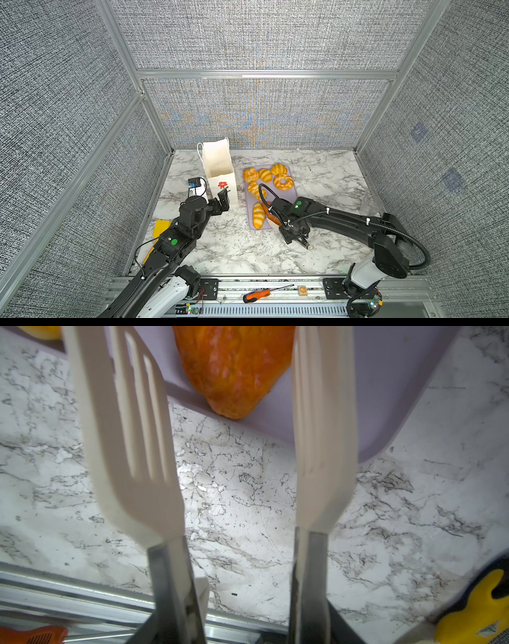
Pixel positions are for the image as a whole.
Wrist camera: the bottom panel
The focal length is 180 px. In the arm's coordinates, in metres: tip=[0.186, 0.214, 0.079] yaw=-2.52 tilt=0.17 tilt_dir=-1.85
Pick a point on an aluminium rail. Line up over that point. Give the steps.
Aluminium rail: at (54, 590)
Spot straight below the gripper: (238, 510)
Offset right in the image: about -0.178 m
Offset up in the image: about -0.074 m
Image right, in the arm's axes = (cos(yaw), sin(yaw)) = (cos(-2.52), sin(-2.52)) = (-0.813, -0.582)
Image up, in the arm's axes = (-sin(yaw), cos(yaw)) = (0.582, -0.813)
Move = offset right * image right + offset up * image up = -0.178 * (-0.813, -0.582) + (-0.074) * (0.582, -0.813) = (0.102, 0.164) m
New position = tip + move = (0.186, 0.214) + (0.102, 0.164) = (0.288, 0.378) m
Distance to move = sqrt(0.102^2 + 0.164^2) = 0.193 m
Lined up already (within 0.02 m)? 0.193 >= 0.02, so no
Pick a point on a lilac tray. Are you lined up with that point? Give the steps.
Lilac tray: at (386, 395)
Spot straight below the gripper: (238, 510)
Offset right in the image: about 0.113 m
Offset up in the image: about 0.091 m
Image right, in the arm's axes = (cos(yaw), sin(yaw)) = (cos(-2.52), sin(-2.52)) = (-0.813, -0.582)
Image up, in the arm's axes = (-sin(yaw), cos(yaw)) = (0.582, -0.813)
Move = offset right * image right + offset up * image up = 0.113 * (-0.813, -0.582) + 0.091 * (0.582, -0.813) = (-0.039, -0.140) m
New position = tip + move = (0.186, 0.214) + (-0.039, -0.140) = (0.147, 0.074) m
Distance to move = sqrt((-0.039)^2 + (-0.140)^2) = 0.145 m
Lined up (within 0.02 m)? 0.145 >= 0.02, so no
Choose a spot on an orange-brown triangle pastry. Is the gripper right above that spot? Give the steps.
Orange-brown triangle pastry: at (234, 367)
Spot straight below the gripper: (238, 510)
Offset right in the image: about -0.004 m
Offset up in the image: about 0.099 m
Image right, in the arm's axes = (cos(yaw), sin(yaw)) = (cos(-2.52), sin(-2.52)) = (-0.813, -0.582)
Image up, in the arm's axes = (-sin(yaw), cos(yaw)) = (0.582, -0.813)
Move = offset right * image right + offset up * image up = -0.004 * (-0.813, -0.582) + 0.099 * (0.582, -0.813) = (0.061, -0.078) m
New position = tip + move = (0.186, 0.214) + (0.061, -0.078) = (0.247, 0.136) m
Distance to move = sqrt(0.061^2 + (-0.078)^2) = 0.099 m
Lined up (within 0.02 m)? 0.099 >= 0.02, so no
